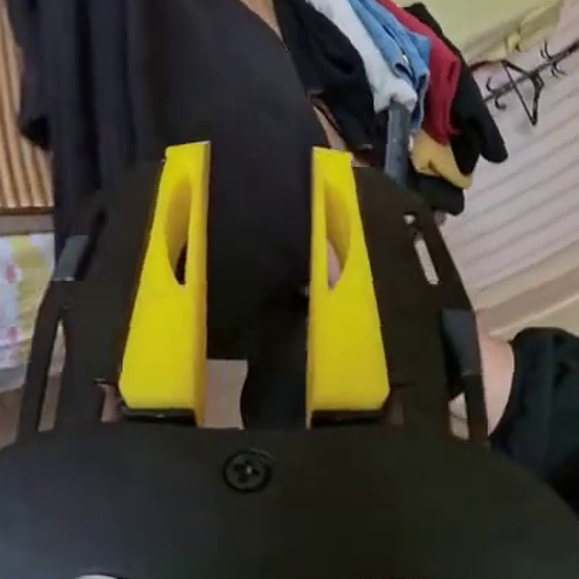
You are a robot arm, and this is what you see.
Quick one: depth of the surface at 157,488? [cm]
5.4 centimetres.
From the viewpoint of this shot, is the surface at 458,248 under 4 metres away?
Yep.
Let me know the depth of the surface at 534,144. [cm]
216.9 centimetres.
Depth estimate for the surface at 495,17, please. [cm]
161.8 centimetres.
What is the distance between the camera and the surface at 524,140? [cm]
218.2 centimetres.
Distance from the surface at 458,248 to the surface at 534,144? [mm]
828 millimetres.
